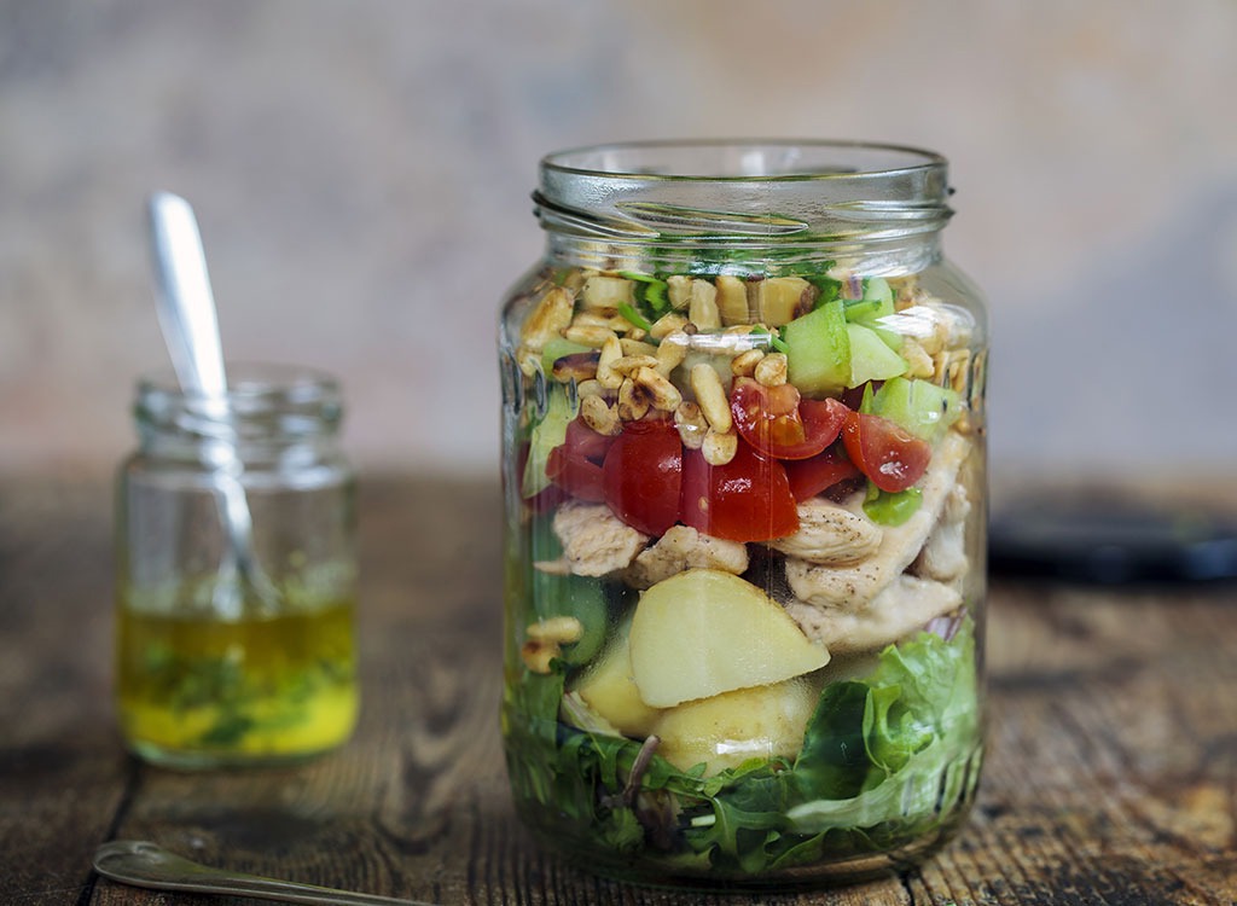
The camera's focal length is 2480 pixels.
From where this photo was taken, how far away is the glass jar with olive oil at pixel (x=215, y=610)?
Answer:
approx. 62.0 cm
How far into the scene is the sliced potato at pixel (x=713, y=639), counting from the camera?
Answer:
approx. 49.5 cm
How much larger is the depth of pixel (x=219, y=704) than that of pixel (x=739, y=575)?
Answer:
approx. 12.1 cm
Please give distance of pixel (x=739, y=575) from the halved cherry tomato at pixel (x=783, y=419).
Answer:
approx. 3.2 cm
